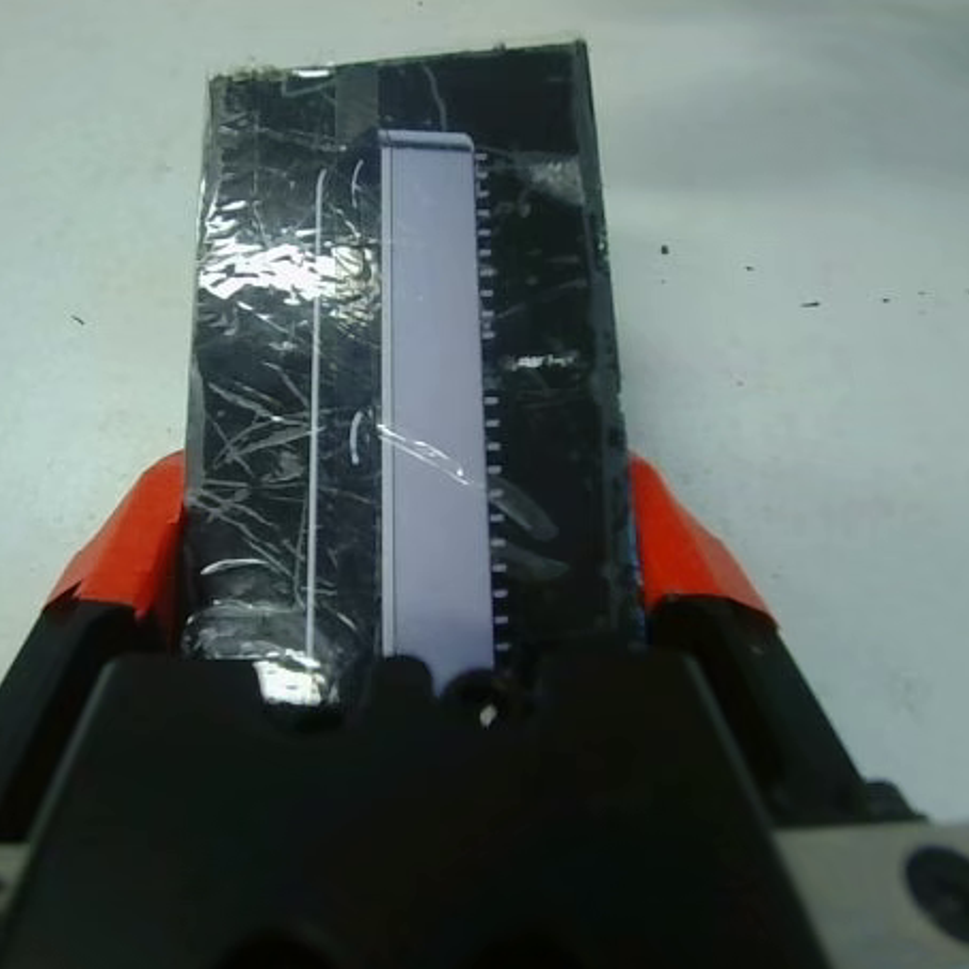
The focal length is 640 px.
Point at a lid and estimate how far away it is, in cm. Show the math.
Position in the image: (398, 366)
Opposite edges: (190, 397), (613, 355)
Size in the image = √((613 − 190)² + (397 − 355)²) = 425 px
Real size ≈ 6.6 cm
Distance from the camera = focal length × real size / size in the image = 640 × 6.6 / 425 = 9.9 cm
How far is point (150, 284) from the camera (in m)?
0.157
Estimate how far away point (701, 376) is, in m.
0.132
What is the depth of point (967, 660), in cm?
11.0
